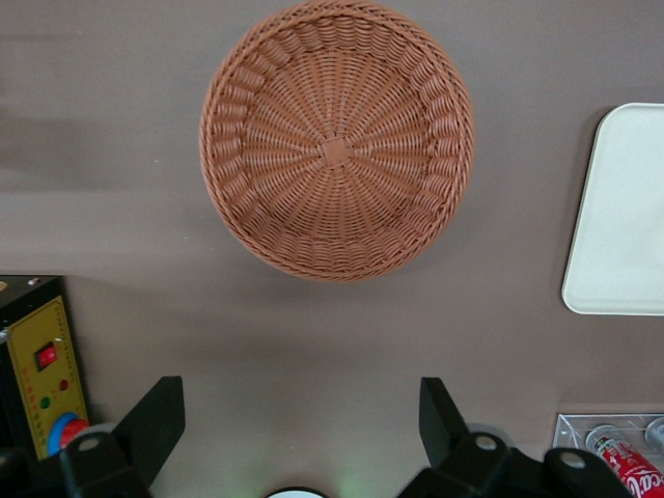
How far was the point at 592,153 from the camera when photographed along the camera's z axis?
0.478 metres

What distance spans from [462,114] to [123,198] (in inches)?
16.20

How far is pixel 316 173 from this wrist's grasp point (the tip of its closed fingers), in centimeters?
35.3

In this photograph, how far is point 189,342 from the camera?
562 millimetres

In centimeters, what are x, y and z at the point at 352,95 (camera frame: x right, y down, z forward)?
(2.0, -18.0, 45.6)

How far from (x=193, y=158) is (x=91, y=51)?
156 millimetres

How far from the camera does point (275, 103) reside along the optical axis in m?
0.459

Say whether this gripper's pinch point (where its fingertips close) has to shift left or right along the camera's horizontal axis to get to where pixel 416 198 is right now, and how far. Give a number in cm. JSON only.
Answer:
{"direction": "right", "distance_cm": 11.0}

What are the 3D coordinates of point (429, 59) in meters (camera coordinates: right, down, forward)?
(0.095, -0.196, 0.404)

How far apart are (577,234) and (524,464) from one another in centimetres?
48.2

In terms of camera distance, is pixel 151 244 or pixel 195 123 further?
pixel 151 244

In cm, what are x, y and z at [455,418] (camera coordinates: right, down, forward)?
(3.6, 4.8, 11.8)

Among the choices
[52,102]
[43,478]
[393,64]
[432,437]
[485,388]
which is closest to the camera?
[43,478]

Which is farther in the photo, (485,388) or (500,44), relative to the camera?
(485,388)

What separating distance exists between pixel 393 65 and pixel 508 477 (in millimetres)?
430

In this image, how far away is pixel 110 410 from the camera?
0.597 m

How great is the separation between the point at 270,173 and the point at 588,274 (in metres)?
0.432

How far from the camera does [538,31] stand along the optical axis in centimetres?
44.2

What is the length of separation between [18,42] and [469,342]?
65.8cm

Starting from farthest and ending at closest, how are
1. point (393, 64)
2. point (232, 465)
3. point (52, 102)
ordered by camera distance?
point (232, 465) → point (52, 102) → point (393, 64)

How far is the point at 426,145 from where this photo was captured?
18.40 inches

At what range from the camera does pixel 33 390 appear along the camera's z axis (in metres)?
0.481

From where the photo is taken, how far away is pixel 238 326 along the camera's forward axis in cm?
55.4

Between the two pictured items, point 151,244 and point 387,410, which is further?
point 387,410

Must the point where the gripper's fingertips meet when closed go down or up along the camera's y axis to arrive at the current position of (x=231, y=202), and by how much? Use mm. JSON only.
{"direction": "up", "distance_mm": 111}

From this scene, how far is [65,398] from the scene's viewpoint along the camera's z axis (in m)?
0.537

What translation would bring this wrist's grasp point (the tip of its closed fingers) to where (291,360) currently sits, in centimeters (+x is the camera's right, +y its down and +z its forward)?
(-5.0, 9.8, 40.7)
